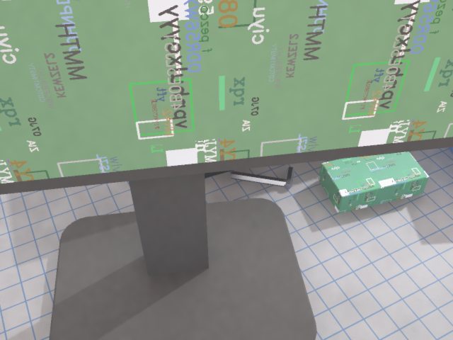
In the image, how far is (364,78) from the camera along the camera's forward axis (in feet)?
1.017

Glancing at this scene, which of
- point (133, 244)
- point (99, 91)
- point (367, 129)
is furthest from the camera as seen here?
point (133, 244)

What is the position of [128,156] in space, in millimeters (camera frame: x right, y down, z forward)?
(-65, -9, 327)

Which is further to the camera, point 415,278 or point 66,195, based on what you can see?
point 66,195

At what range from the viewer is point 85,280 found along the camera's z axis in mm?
442

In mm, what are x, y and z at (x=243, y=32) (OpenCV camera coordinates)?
(10, -76, 275)

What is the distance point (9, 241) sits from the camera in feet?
1.592

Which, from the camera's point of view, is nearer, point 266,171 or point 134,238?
point 134,238

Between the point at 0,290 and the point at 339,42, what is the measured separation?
36.2 cm

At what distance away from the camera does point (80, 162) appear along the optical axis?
32.5 cm

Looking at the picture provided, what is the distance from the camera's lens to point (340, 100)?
32.0cm

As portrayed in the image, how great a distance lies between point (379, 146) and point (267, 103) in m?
0.098

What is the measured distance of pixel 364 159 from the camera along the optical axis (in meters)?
0.526

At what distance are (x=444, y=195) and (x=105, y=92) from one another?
391 millimetres

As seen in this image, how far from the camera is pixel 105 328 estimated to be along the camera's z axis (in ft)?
1.347

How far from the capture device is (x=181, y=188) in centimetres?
37.1

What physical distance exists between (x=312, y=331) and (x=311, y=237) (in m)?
0.104

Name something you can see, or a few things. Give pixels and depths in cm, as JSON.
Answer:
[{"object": "box", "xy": [371, 180], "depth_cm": 50.5}]
